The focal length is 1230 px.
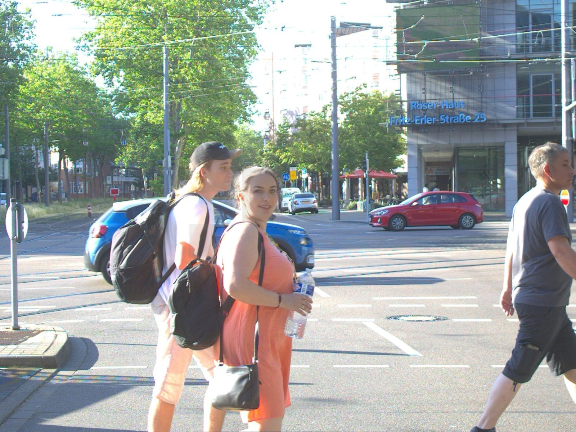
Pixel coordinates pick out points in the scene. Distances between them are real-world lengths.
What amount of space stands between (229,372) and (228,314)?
9.9 inches

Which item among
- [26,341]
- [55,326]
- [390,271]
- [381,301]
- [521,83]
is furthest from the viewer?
[521,83]

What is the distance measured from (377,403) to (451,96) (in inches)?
2227

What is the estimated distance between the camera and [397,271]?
945 inches

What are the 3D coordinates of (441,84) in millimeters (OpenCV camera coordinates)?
(8077, -6850, 64847)

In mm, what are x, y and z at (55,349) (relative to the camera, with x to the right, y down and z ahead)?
(-2136, 1218, 11316)

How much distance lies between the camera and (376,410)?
880 centimetres

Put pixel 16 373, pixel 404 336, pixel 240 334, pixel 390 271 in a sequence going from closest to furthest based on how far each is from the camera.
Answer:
pixel 240 334, pixel 16 373, pixel 404 336, pixel 390 271

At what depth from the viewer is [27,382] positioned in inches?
389

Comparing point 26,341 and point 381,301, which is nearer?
point 26,341

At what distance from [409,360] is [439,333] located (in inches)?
88.0

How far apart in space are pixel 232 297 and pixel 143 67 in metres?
65.3

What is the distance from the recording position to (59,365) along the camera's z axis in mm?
10709

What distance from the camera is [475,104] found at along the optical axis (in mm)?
62730

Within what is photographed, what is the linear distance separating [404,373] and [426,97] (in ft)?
182

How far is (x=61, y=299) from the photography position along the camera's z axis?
60.9ft

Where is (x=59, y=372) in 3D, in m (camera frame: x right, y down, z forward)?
(-1.97, 1.34, 10.61)

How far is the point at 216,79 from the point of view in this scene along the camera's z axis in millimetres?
78331

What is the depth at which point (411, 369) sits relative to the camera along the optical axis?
429 inches

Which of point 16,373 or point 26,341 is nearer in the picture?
point 16,373

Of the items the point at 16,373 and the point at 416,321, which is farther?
the point at 416,321

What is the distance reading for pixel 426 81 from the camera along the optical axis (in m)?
65.2

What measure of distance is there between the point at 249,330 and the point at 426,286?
1449cm
